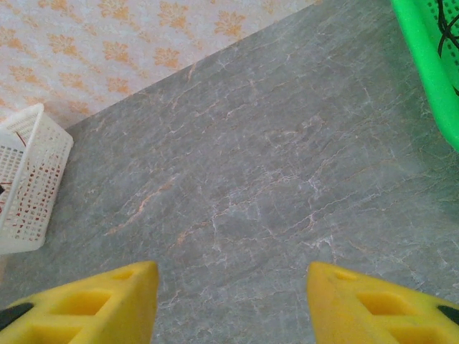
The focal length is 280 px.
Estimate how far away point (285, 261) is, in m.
0.324
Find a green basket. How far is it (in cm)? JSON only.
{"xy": [417, 14], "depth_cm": 24.1}
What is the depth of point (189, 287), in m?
0.378
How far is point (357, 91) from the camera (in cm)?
35.1
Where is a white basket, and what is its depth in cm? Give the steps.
Pixel: (36, 146)
Edge pixels: (36, 104), (36, 249)
Size in the image = 249 - 104 = 145 px
Real size ≈ 32.1 cm
Distance from the camera = focal length · real size / size in the image = 280 · 32.1 / 145 = 62.0 cm
